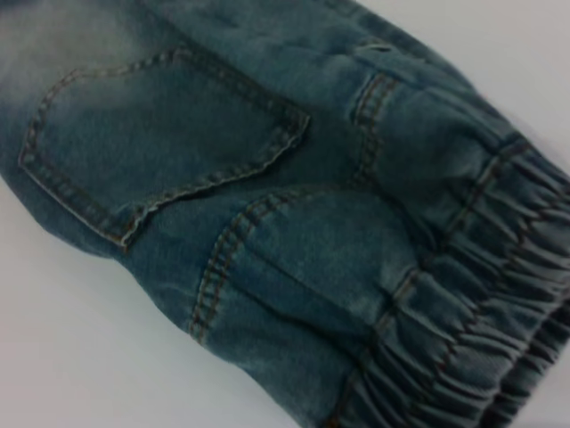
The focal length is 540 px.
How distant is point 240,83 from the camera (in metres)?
0.278

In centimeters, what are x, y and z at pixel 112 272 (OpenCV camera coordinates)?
(-9.1, 2.9, 27.8)

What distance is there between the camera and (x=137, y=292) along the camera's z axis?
27.2 centimetres

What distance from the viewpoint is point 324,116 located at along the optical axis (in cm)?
25.7

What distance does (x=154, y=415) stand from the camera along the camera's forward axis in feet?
0.822

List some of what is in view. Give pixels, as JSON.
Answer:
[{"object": "pocket", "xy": [170, 134]}, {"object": "gathered waist", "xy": [481, 304]}]

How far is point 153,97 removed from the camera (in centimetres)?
28.4

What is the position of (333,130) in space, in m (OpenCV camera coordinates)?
(0.020, -0.040, 0.256)

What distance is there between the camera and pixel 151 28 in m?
0.303

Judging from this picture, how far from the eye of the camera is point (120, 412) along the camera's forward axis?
0.255 meters

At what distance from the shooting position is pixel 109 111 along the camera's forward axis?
0.279 m
